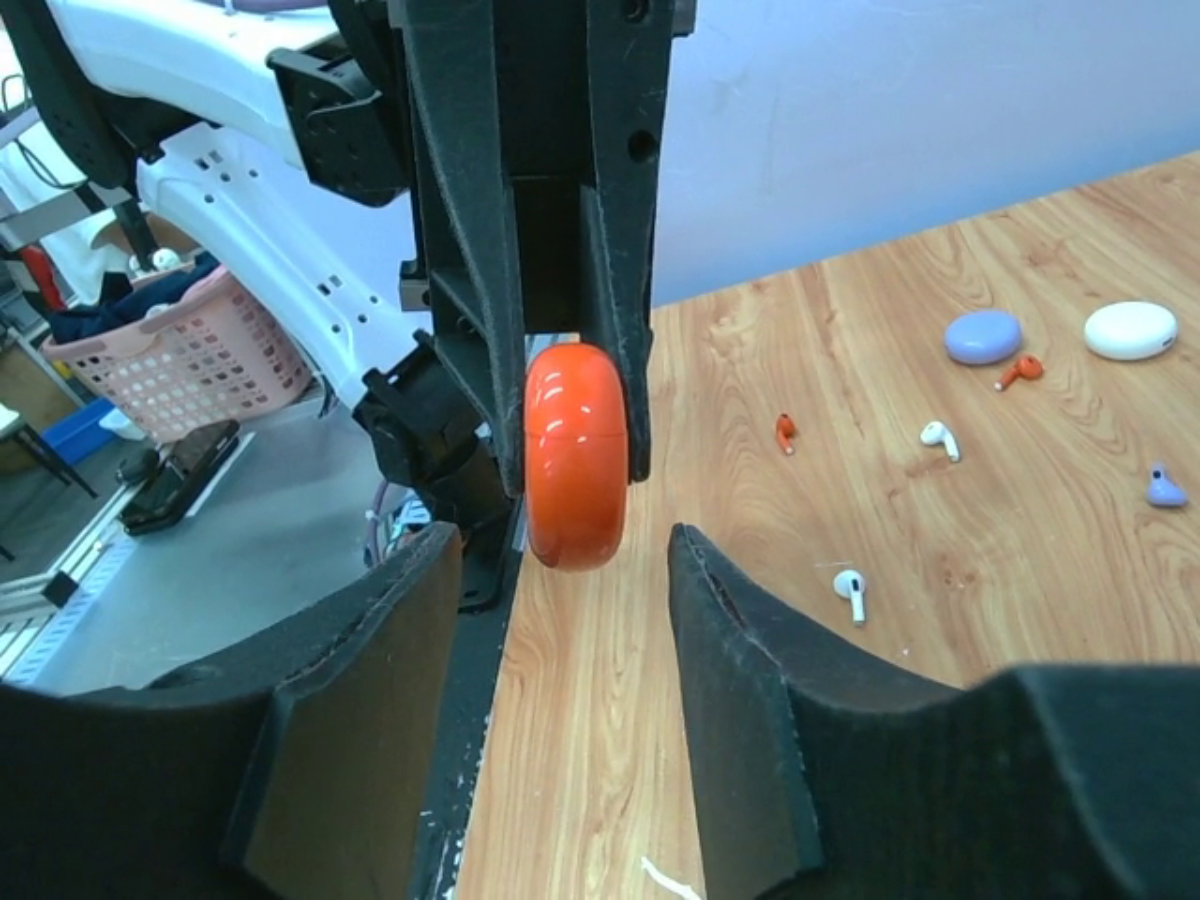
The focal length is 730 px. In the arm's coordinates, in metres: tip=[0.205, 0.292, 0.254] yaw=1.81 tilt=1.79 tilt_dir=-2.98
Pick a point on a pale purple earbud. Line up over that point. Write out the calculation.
Pale purple earbud: pixel (1165, 490)
Spot straight below the gripper: (563, 541)
Error right in the picture ≈ 0.246 m
Error up in the picture ≈ 0.182 m
Picture right, in the arm's axes = (cos(yaw), sin(yaw)) = (cos(1.81), sin(1.81)) = (-0.237, 0.972)
Picture up, in the arm's axes = (-sin(yaw), cos(yaw)) = (-0.972, -0.237)
Move = error right * picture right + error up * picture up = 0.246 * (-0.237, 0.972) + 0.182 * (-0.972, -0.237) = (-0.235, 0.196) m
Goal = tip + move = (0.205, 0.292) + (-0.235, 0.196) = (-0.030, 0.488) m
Length of the move = sqrt((-0.235)^2 + 0.196^2) = 0.306 m
Already lined up (within 0.02 m)? 0.306 >= 0.02, so no
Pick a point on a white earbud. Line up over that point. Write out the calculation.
White earbud: pixel (852, 593)
Spot straight below the gripper: (563, 541)
Error right in the picture ≈ 0.078 m
Error up in the picture ≈ 0.163 m (measured in the arm's xy plane; from this camera angle, the point appears below the landing spot)
Picture right, in the arm's axes = (cos(yaw), sin(yaw)) = (cos(1.81), sin(1.81)) = (-0.237, 0.972)
Picture up, in the arm's axes = (-sin(yaw), cos(yaw)) = (-0.972, -0.237)
Move = error right * picture right + error up * picture up = 0.078 * (-0.237, 0.972) + 0.163 * (-0.972, -0.237) = (-0.177, 0.037) m
Goal = tip + move = (0.205, 0.292) + (-0.177, 0.037) = (0.028, 0.329) m
Length of the move = sqrt((-0.177)^2 + 0.037^2) = 0.181 m
Already lined up (within 0.02 m)? 0.181 >= 0.02, so no
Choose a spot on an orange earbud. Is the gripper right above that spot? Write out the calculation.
Orange earbud: pixel (786, 434)
Spot straight below the gripper: (563, 541)
Error right in the picture ≈ 0.075 m
Error up in the picture ≈ 0.323 m
Picture right, in the arm's axes = (cos(yaw), sin(yaw)) = (cos(1.81), sin(1.81)) = (-0.237, 0.972)
Picture up, in the arm's axes = (-sin(yaw), cos(yaw)) = (-0.972, -0.237)
Move = error right * picture right + error up * picture up = 0.075 * (-0.237, 0.972) + 0.323 * (-0.972, -0.237) = (-0.332, -0.004) m
Goal = tip + move = (0.205, 0.292) + (-0.332, -0.004) = (-0.127, 0.288) m
Length of the move = sqrt((-0.332)^2 + (-0.004)^2) = 0.332 m
Lined up (within 0.02 m)? 0.332 >= 0.02, so no
